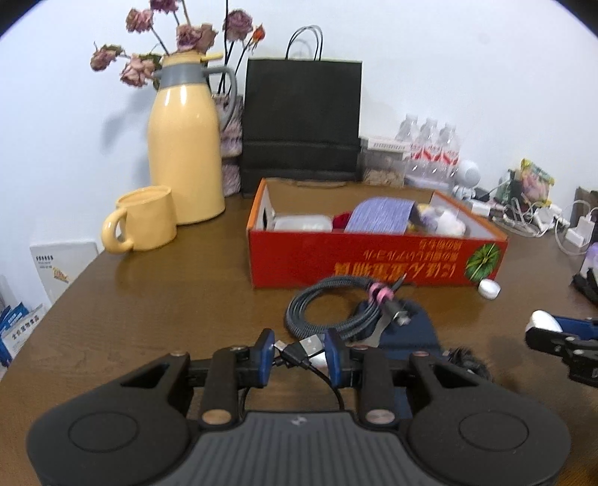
What's the distance from my viewpoint to the yellow thermos at (183, 150)?
40.0 cm
Between the black paper bag at (303, 123) and the yellow mug at (146, 221), what's the distance?
38.1 cm
Which is further into the scene, the black paper bag at (303, 123) or the yellow mug at (146, 221)?
the black paper bag
What's the camera's distance to the red cardboard box at (374, 262)?
28.8 cm
Please determine how far apart the red cardboard box at (374, 262) and the yellow thermos at (183, 150) are.
34.9 cm
If I'm looking through this camera, how far away is the spot at pixel (510, 140)?
63.3 cm
Looking at this photo, what's the depth of the spot at pixel (475, 371)?
18.3 cm
